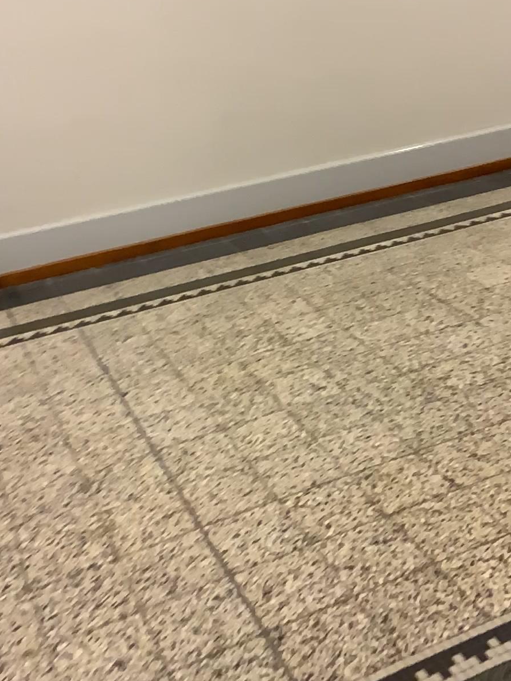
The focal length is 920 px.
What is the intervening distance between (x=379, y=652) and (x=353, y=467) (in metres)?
0.65

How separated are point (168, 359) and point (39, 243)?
121cm

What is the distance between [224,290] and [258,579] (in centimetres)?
172

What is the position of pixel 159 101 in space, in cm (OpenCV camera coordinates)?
(-42, -105, 401)

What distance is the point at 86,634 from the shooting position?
1.97 m

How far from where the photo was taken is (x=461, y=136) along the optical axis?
15.3ft

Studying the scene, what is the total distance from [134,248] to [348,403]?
5.84ft

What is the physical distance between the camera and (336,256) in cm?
383

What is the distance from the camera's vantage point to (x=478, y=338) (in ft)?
9.83

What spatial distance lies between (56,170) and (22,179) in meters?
0.15

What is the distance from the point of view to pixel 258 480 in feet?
7.88

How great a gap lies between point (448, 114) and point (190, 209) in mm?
1455

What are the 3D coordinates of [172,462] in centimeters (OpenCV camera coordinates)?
(-22, 33, 253)

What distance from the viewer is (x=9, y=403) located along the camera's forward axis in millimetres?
2968

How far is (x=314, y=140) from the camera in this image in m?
4.37

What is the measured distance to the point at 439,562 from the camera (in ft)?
6.66

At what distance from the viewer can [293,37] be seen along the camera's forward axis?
4.13m

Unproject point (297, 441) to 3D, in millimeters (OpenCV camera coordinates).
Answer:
(117, 279, 2551)
